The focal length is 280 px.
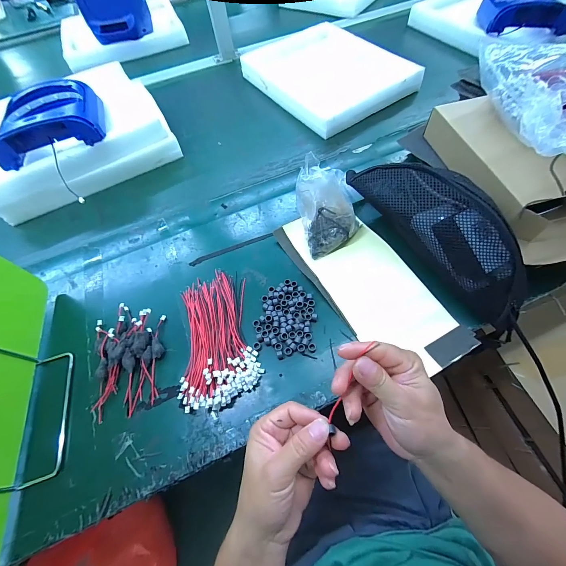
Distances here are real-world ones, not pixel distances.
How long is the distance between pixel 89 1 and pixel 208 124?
17.80 inches

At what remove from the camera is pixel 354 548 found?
1.033ft

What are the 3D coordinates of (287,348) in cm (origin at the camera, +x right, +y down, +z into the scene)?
(0.6, 8.5, 36.4)

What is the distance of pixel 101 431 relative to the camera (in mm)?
346

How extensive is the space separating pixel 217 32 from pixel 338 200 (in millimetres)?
644

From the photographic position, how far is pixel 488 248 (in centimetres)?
33.1

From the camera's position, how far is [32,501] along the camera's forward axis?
32.2cm

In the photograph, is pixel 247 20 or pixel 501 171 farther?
pixel 247 20

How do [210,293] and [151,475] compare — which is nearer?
[151,475]

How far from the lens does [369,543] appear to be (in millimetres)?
313

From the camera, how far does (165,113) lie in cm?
64.1

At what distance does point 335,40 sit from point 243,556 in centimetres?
97.1

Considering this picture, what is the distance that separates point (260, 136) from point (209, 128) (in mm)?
120

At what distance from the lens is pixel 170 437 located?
0.334 m

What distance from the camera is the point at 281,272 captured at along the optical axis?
427 millimetres

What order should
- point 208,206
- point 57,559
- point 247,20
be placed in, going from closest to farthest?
point 208,206, point 57,559, point 247,20

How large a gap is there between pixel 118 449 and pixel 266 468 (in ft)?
0.693

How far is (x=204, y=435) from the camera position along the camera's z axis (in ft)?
1.082

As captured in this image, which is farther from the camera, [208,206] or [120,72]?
[120,72]

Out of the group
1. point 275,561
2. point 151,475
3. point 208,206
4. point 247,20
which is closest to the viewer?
point 275,561

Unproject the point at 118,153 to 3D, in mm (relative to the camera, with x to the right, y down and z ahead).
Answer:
(-309, -245, 525)

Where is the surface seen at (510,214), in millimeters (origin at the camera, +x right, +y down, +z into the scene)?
(294, -89, 345)

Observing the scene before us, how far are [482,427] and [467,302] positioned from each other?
1.608 feet
